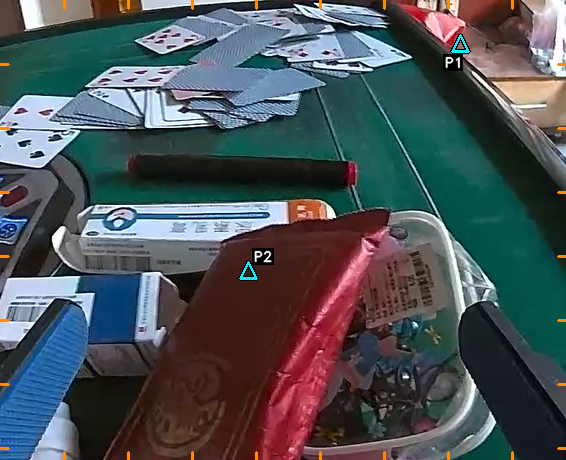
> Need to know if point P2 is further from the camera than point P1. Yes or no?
no
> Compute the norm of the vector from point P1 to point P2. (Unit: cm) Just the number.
164.0
